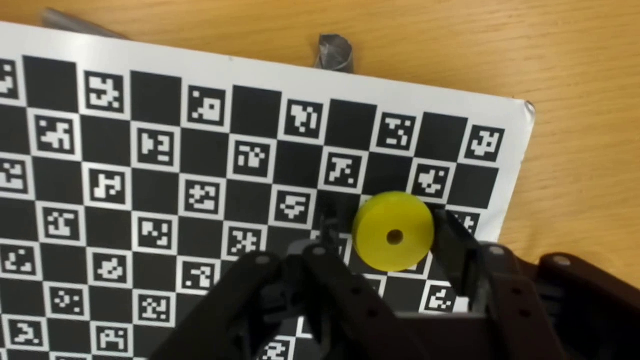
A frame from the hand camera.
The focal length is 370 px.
Up or down in the image: which way must the checkered marker board @ (181,151) move to reach the holed yellow disc? Answer: down
I need the holed yellow disc at the checkered marker board @ (181,151). Do I move it left or right in the picture? Answer: left
Does the holed yellow disc measure less than 2cm in width? (Y/N) Answer: N
